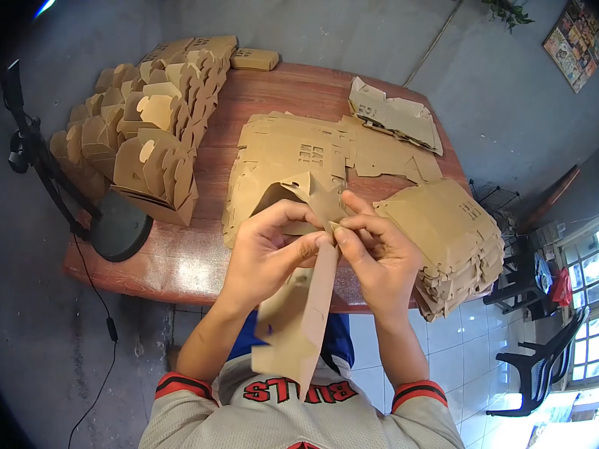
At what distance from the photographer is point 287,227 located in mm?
239

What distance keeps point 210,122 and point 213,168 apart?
0.162 m

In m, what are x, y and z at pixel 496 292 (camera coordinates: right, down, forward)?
(1.365, 0.464, 1.107)

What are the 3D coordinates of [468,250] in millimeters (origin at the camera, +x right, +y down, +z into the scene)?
(321, 47, 350)

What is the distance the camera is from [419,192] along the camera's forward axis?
0.436 metres

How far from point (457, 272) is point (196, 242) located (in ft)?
1.579

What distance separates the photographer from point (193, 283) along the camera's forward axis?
0.359 m

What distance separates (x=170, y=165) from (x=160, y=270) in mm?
196

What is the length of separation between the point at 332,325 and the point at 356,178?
1.176 feet

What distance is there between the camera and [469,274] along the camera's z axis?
36.5cm

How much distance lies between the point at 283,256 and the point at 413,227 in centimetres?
28.0

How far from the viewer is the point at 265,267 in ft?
0.658

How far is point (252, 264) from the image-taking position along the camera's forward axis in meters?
0.201

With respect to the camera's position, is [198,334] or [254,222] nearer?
[254,222]

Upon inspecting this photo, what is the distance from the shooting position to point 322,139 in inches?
19.37

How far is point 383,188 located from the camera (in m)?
0.490

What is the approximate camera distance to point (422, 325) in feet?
3.492

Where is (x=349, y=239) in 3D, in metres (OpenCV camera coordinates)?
(0.045, 0.014, 0.205)

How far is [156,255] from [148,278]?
0.046 metres
